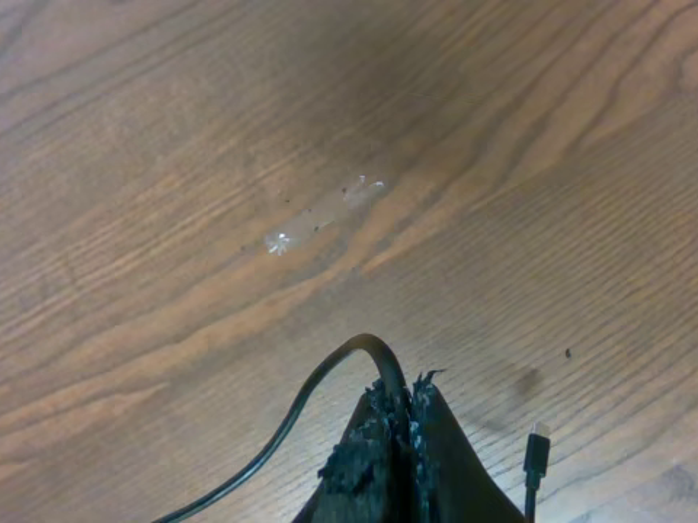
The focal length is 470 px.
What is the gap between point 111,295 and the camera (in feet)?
1.044

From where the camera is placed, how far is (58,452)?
1.035 ft

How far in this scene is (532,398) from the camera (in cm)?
26.3

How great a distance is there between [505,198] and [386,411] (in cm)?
21.8

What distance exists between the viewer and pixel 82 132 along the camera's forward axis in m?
0.333

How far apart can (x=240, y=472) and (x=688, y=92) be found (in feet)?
1.158

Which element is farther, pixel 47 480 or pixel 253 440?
pixel 47 480

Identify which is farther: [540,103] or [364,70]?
[364,70]

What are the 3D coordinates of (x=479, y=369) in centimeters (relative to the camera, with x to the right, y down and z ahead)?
(7.6, 6.3, 27.0)

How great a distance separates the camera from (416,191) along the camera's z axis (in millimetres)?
286

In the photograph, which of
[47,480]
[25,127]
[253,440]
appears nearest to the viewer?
[253,440]

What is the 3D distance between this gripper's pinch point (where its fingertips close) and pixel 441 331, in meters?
0.188

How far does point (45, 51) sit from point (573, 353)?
1.319ft

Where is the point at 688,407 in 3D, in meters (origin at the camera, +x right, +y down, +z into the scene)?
(0.190, 0.082, 0.247)

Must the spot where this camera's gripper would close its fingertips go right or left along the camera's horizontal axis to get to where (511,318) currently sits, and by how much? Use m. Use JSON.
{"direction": "right", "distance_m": 0.087}

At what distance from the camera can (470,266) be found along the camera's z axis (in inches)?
10.88

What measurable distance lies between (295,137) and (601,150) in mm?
187

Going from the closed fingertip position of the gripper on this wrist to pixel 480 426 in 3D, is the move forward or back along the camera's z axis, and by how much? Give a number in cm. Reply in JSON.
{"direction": "forward", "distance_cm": 17.3}

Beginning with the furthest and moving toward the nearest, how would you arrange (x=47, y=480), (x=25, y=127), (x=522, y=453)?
(x=25, y=127), (x=47, y=480), (x=522, y=453)

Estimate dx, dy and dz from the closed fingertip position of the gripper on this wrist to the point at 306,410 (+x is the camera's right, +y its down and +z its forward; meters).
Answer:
(-0.033, 0.055, 0.193)

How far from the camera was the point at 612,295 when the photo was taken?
0.852ft

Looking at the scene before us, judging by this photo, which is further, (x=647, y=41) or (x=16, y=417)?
(x=16, y=417)

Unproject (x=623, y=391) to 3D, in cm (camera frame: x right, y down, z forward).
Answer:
(15.6, 7.4, 25.4)

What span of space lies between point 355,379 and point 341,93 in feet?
0.586

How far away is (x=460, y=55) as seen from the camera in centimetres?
28.8

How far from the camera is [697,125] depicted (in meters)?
0.258

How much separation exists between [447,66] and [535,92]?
57 millimetres
